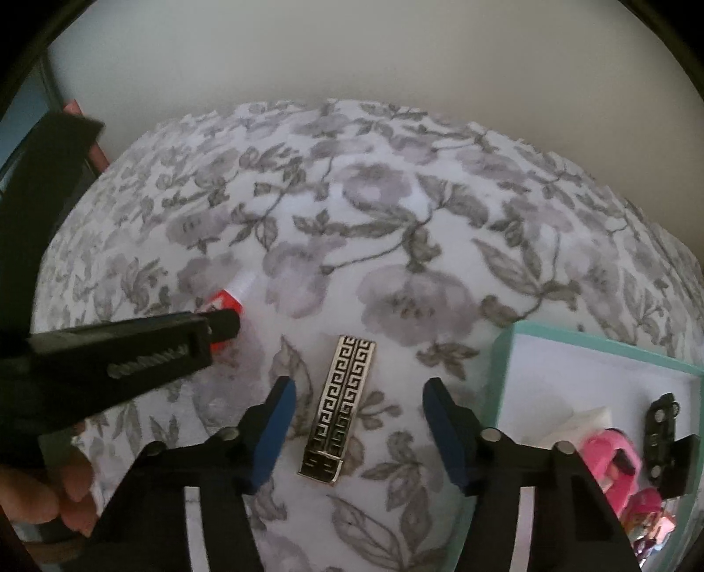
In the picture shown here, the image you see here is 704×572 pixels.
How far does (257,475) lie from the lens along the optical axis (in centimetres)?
6.6

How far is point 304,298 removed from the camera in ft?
0.575

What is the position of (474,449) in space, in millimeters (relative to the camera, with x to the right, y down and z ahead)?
(37, 43, 71)

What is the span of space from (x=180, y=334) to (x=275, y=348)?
8.6 centimetres

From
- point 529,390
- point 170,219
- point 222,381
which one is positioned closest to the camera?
point 529,390

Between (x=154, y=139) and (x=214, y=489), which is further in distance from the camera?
(x=154, y=139)

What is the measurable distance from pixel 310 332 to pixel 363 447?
7.5 cm

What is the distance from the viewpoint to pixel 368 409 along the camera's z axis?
14.3 centimetres

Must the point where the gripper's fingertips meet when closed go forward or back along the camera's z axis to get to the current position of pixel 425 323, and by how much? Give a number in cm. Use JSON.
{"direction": "forward", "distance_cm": 3.2}

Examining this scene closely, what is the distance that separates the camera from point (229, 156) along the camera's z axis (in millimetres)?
272

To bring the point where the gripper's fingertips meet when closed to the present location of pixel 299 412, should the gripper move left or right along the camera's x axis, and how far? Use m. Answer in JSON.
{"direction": "left", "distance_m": 0.033}

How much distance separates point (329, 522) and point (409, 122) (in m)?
0.387

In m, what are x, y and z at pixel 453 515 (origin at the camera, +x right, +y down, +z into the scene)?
(0.054, 0.115, 0.112)

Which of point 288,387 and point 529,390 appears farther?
point 529,390

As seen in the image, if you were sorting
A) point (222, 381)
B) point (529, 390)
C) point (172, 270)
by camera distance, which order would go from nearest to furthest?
point (529, 390) < point (222, 381) < point (172, 270)

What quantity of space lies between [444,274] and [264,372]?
13.2cm

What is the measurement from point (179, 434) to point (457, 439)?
17.0 cm

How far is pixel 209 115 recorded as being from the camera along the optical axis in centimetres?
37.1

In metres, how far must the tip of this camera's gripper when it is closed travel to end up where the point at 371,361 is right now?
0.026

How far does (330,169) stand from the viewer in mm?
231

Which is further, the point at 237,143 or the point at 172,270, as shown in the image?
the point at 237,143

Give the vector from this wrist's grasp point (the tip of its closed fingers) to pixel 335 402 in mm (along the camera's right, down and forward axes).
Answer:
(-13, 14, 13)

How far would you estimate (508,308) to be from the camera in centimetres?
16.0

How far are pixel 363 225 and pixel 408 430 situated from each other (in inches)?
5.72

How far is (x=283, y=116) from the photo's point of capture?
308mm

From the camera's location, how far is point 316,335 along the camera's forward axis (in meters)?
0.164

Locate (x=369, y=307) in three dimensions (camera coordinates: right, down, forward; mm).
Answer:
(8, -1, 169)
